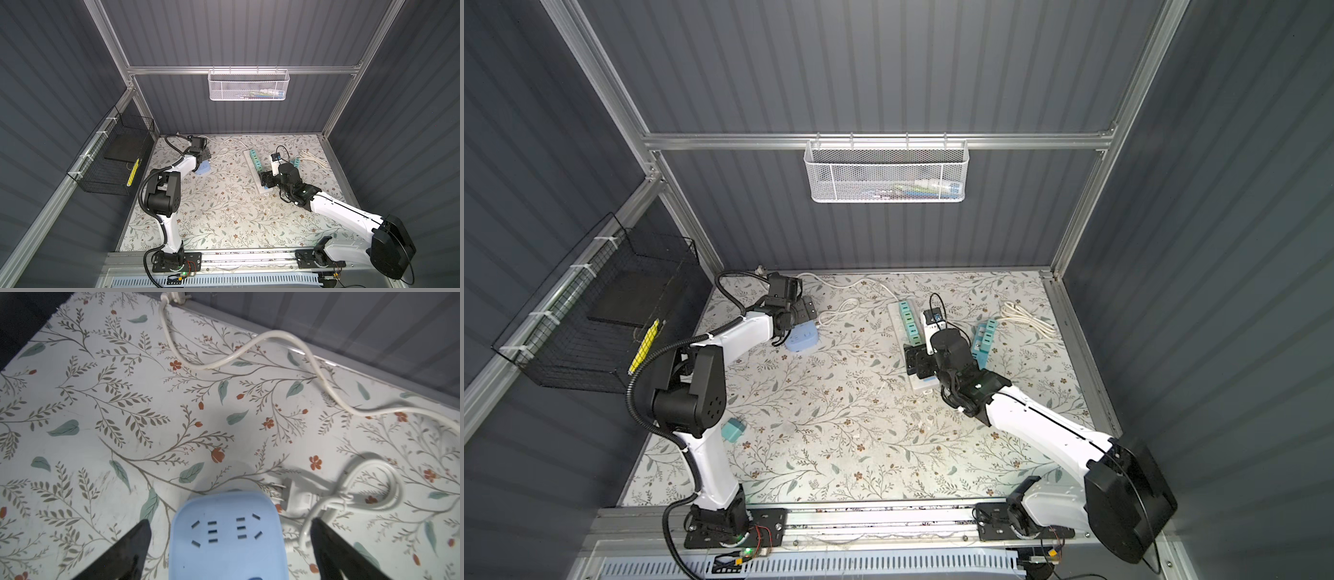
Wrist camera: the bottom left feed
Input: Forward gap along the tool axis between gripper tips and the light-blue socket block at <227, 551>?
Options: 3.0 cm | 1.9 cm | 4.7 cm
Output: 1.9 cm
